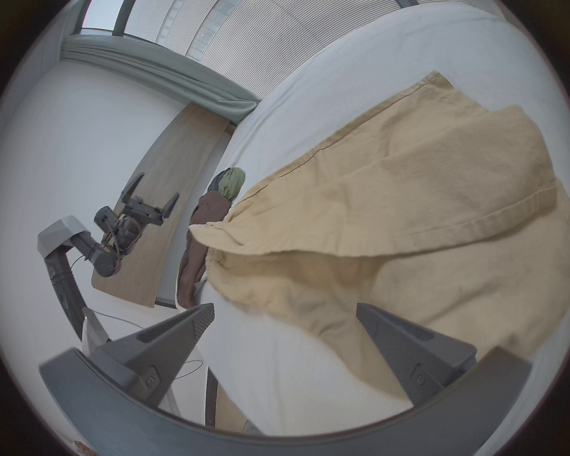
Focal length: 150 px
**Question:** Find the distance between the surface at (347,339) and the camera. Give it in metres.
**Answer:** 0.102 metres.

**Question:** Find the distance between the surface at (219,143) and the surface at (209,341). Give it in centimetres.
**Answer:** 126.8 centimetres.

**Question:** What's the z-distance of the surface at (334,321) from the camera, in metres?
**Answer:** 0.117 metres.

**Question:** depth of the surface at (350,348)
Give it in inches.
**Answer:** 3.8 inches.

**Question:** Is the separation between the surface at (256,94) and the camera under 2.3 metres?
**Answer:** Yes.

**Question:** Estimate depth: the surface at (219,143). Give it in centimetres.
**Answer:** 107.0 centimetres.

